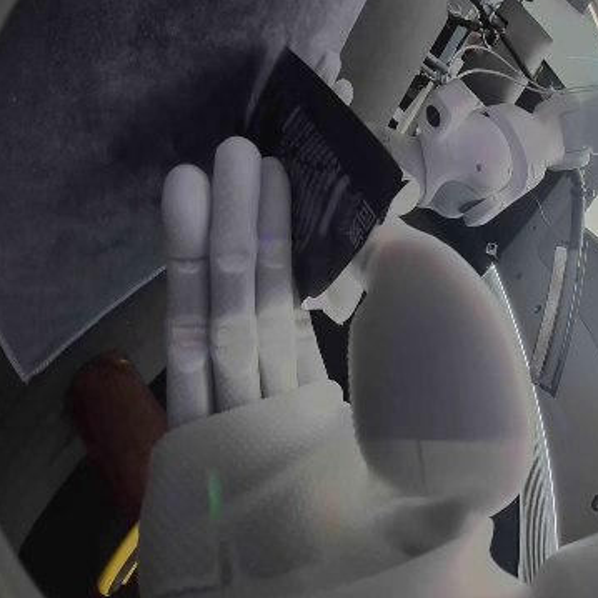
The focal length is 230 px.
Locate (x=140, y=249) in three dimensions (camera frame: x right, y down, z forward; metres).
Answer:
(-0.124, -0.028, 0.150)

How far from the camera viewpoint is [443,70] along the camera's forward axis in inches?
28.68

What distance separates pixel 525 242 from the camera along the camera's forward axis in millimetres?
1566

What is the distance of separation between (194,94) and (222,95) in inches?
0.97

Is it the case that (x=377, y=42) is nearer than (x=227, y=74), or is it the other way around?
(x=227, y=74)

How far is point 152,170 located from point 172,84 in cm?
4.7

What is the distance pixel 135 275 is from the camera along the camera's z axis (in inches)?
6.22

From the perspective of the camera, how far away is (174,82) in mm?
96

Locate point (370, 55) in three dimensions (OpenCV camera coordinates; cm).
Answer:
(9.2, -27.8, 23.0)

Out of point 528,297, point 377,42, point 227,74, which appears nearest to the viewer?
point 227,74

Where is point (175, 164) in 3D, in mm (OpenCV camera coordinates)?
(-92, -76, 139)

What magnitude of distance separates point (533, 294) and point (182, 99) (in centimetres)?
246.7

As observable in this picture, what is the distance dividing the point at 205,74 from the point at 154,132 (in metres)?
0.04

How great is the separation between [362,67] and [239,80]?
0.22 m

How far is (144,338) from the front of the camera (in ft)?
0.69

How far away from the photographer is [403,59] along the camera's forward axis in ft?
1.00

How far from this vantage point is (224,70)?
117mm

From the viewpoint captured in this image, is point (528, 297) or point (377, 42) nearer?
point (377, 42)

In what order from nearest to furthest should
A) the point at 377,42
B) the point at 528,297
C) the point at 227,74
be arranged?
the point at 227,74
the point at 377,42
the point at 528,297

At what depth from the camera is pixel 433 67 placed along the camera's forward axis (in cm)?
83.3

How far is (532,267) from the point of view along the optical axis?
4.546 ft
